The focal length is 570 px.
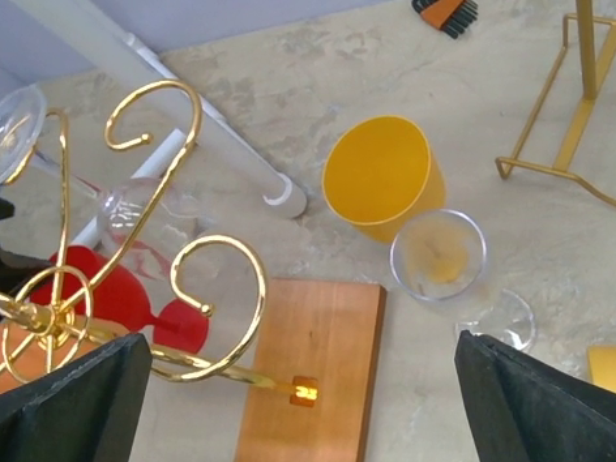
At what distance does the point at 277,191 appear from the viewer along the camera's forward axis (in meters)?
0.566

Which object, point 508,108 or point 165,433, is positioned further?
point 165,433

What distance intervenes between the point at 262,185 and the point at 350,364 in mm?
187

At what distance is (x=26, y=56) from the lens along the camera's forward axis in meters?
0.870

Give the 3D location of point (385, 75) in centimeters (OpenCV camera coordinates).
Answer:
(8.6, -17.4, 63.0)

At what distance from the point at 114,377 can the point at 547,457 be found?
8.5cm

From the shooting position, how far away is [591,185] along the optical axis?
0.485 metres

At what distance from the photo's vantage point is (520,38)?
1.882ft

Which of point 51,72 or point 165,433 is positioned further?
point 51,72

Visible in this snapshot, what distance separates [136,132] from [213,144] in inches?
13.36

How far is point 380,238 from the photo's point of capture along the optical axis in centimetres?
42.0

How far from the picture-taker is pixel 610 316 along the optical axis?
45.3 centimetres

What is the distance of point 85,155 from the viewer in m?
0.809

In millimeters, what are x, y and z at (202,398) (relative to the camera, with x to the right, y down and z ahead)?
(-109, 174, 589)

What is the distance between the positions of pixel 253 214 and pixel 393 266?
34.0cm

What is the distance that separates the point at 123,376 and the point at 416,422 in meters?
0.411

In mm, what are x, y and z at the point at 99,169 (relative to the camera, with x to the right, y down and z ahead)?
(-288, -86, 782)

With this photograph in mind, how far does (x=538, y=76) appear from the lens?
550mm

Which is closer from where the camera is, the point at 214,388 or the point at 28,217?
the point at 214,388

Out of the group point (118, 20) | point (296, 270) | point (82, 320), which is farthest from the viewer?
point (118, 20)

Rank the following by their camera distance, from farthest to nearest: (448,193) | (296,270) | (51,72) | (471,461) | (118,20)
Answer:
(51,72), (118,20), (296,270), (448,193), (471,461)

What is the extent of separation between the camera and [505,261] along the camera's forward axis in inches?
19.85

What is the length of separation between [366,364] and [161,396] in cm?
24.2
